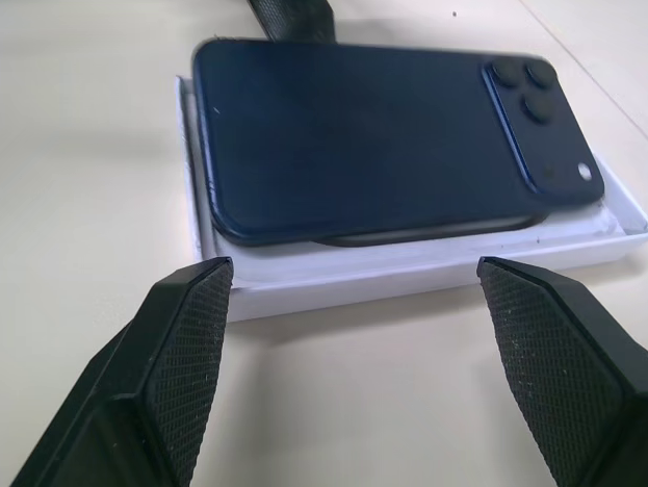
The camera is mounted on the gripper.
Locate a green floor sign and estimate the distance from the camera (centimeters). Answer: No green floor sign in this image.
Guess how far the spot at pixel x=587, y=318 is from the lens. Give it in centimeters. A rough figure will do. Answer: About 7 cm.
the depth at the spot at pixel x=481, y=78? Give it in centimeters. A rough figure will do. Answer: About 18 cm.
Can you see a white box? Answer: Yep.
